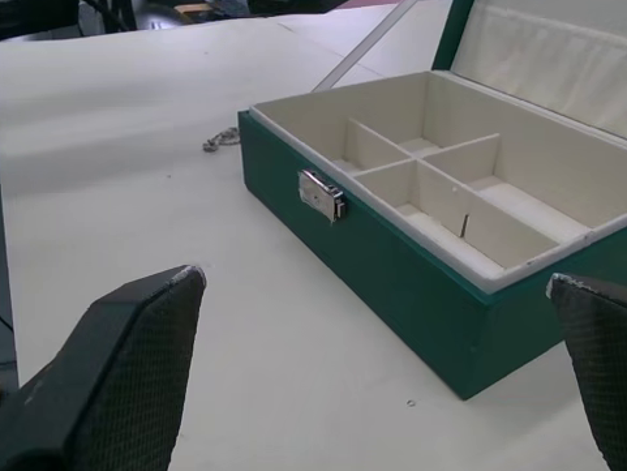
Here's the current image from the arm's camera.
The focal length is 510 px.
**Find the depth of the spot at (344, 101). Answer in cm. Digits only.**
39.0

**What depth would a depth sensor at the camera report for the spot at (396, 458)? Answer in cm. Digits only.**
19.6

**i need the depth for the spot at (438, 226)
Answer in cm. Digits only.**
32.6

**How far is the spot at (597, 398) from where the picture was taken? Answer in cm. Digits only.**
8.3

